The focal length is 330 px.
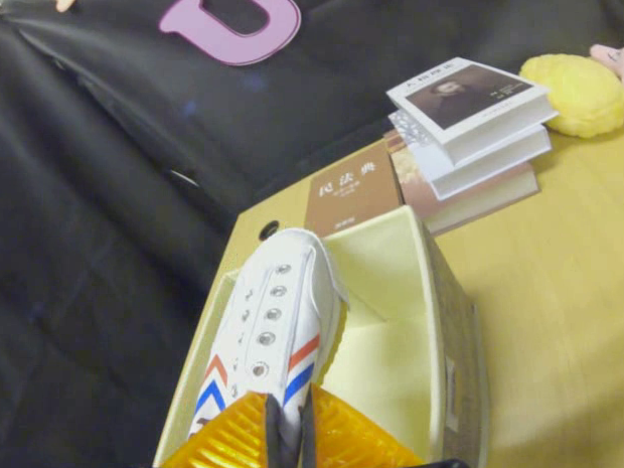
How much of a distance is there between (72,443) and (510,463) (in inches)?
31.13

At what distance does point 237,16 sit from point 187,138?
452mm

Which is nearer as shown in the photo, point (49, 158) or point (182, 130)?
point (49, 158)

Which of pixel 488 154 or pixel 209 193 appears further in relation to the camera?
pixel 209 193

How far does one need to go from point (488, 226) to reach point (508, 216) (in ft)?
0.104

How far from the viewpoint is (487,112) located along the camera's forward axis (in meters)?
0.339

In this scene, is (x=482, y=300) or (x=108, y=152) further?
(x=108, y=152)

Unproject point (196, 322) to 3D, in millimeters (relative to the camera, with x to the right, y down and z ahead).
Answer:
(-304, 266, 805)

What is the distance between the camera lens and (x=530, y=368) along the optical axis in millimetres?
230

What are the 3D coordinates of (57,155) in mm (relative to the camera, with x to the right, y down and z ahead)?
(-667, -259, 664)

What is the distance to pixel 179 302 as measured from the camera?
794 millimetres

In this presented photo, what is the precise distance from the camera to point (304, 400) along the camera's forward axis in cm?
11.5

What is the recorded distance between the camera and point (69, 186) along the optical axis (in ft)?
2.203

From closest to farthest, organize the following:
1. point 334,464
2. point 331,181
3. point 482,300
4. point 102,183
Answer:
point 334,464, point 482,300, point 331,181, point 102,183

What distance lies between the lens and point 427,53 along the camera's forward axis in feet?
2.255

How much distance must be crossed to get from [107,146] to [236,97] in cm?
39.6

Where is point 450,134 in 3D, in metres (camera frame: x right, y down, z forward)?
(0.166, -0.139, 0.357)

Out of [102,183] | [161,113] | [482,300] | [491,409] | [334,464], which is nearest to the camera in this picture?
[334,464]

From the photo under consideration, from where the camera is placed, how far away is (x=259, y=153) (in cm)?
95.9

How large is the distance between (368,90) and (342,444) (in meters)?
0.892

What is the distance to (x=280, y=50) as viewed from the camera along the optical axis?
733mm

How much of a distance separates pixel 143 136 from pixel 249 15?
0.513 meters

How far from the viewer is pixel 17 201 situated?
0.549 meters
